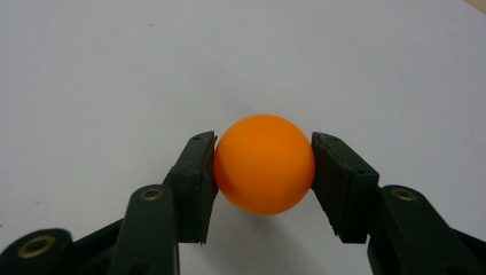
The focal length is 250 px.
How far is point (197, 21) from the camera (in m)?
0.190
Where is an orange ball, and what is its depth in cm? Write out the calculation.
Pixel: (264, 154)
Edges: (264, 115), (264, 214)
Span in the image = 214 - 115 = 99 px
True span ≈ 3.3 cm
Depth = focal length * true span / span in the image = 250 * 3.3 / 99 = 8.3 cm
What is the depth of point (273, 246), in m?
0.136
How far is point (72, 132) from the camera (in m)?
0.145
